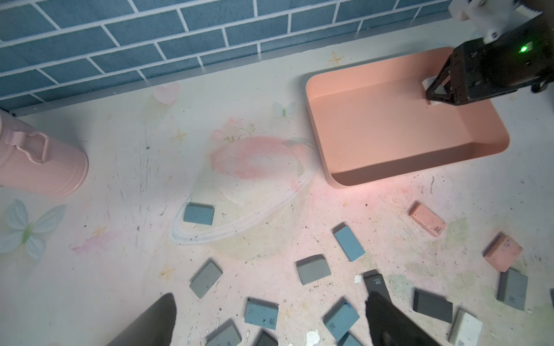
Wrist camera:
Question: If x-coordinates increased from the right edge toward the left edge, would the blue-grey eraser at column 262, row 312 have a higher x-coordinate than the blue eraser at column 349, row 243?
Answer: yes

Question: Camera's view: is rightward or leftward the way to push the white eraser at column 468, row 326 so it ends up touching the blue-grey eraser at column 262, row 312?
Answer: leftward

Question: Would a line sliding down from the top of the photo reach the blue eraser at column 349, row 243 before the white eraser at column 468, row 326?
Answer: yes

